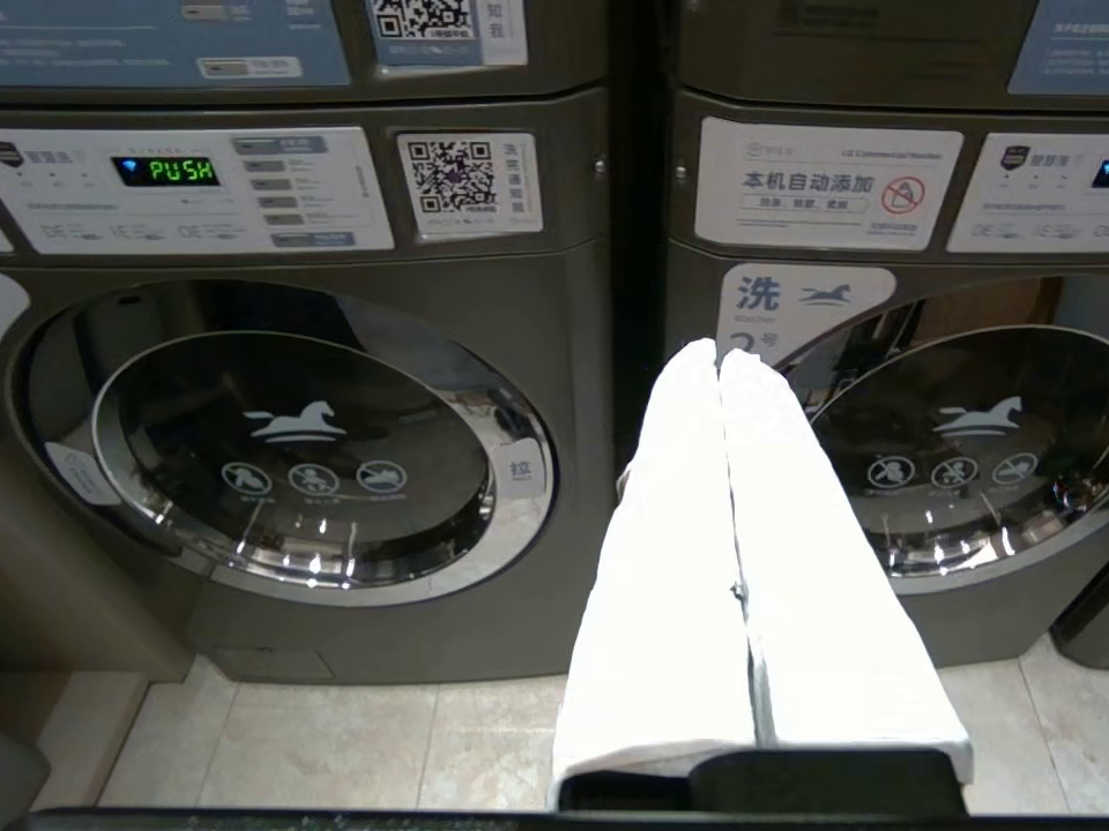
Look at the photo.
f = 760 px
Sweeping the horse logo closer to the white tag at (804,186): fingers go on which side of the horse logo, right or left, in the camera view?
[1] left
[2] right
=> [2] right
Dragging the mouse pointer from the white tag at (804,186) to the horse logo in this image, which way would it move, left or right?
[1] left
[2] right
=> [2] right
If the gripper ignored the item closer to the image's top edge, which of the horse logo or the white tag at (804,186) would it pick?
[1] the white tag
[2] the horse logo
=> [2] the horse logo
